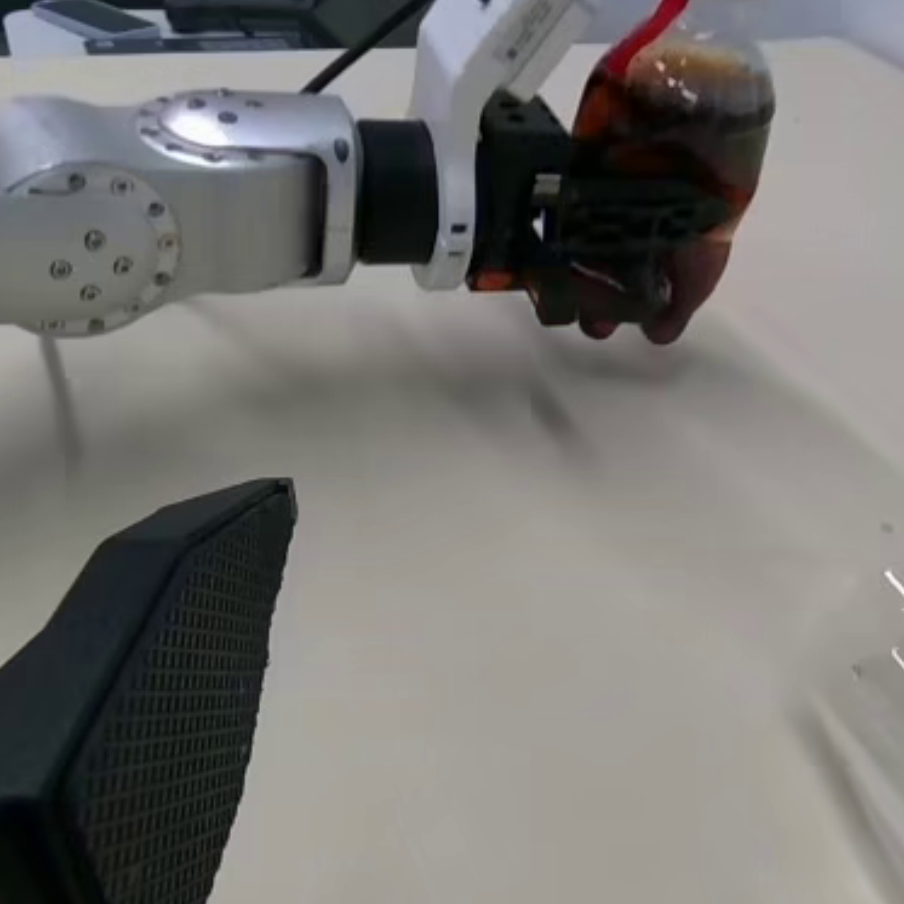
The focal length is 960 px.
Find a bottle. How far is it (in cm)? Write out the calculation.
Position in the image: (679, 100)
Endpoints: (636, 29), (775, 104)
Span in pixels = √((775 − 636)² + (104 − 29)²) = 158 px
Real span ≈ 5.4 cm
Distance = focal length × real span ÷ span in pixels = 960 × 5.4 ÷ 158 = 32.8 cm
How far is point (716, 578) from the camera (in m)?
0.29
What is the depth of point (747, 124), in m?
0.32
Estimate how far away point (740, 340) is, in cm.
40.4
